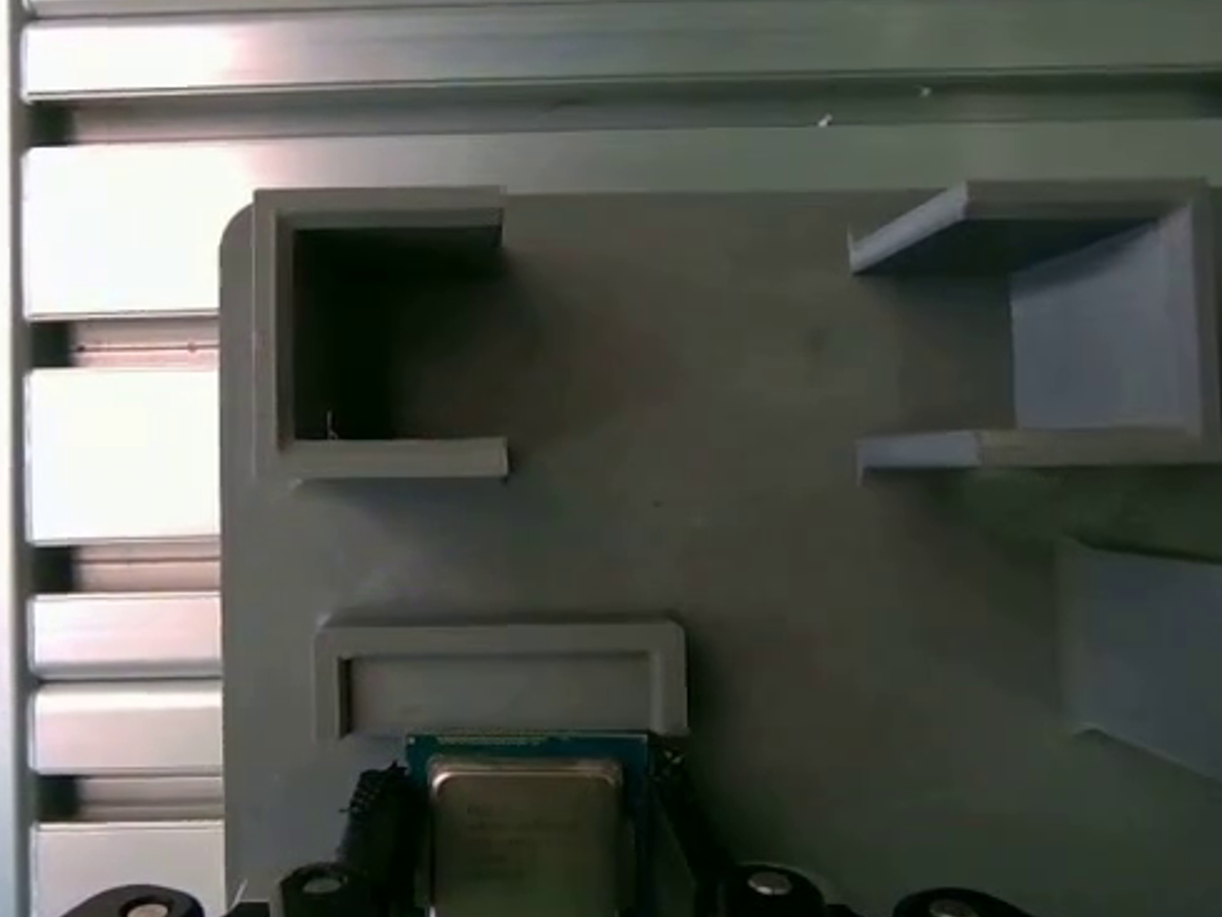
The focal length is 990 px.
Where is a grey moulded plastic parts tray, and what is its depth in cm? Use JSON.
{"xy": [1103, 263], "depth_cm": 14.3}
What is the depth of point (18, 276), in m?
0.18
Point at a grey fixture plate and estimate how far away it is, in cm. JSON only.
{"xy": [680, 363], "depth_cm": 16.8}
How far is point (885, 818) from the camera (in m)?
0.17
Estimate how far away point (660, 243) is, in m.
0.17
